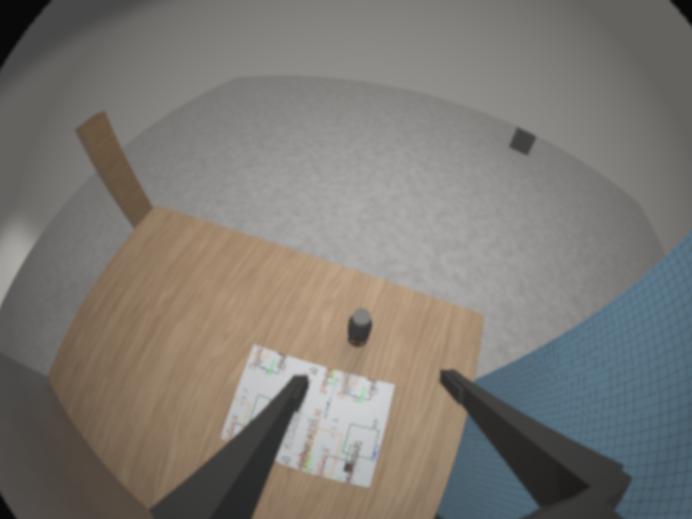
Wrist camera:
the move, not forward, that aims the claw at the sheet of paper located at column 324, row 421 in inches? No need to be exact.
left 3 inches, down 8 inches
How far is the bottle located at column 359, row 327 from my fingertips in inches? No need to be exact.
approx. 12 inches
Sideways and up-down adjustment to point the claw at pixel column 386, row 464 in inches? No need to be exact.
right 2 inches, down 11 inches
How far away is pixel column 443, row 362 from the hand's fingertips in inches? No need to be exact.
approx. 16 inches
Please say if pixel column 343, row 383 is on the left or right of the tool.
left
